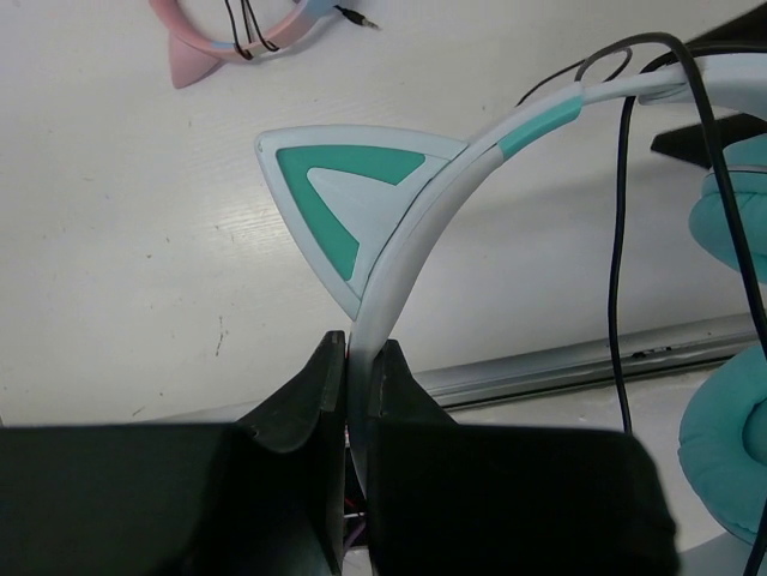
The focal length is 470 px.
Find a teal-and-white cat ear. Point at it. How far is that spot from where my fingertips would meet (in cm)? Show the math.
Where the fingertips would meet: at (364, 345), depth ≈ 14.9 cm
Teal-and-white cat ear: at (344, 183), depth ≈ 11.8 cm
Ahead = object depth - fingertip depth = 11.8 - 14.9 = -3.1 cm
Right of the fingertips ≈ -0.4 cm
Down from the fingertips ≈ -4.4 cm
Total distance = sqrt(ahead^2 + right^2 + down^2) = sqrt((-3.1)^2 + (-0.4)^2 + (-4.4)^2) = 5.4 cm
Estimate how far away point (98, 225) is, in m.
0.453
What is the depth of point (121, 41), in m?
0.426
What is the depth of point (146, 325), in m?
0.464
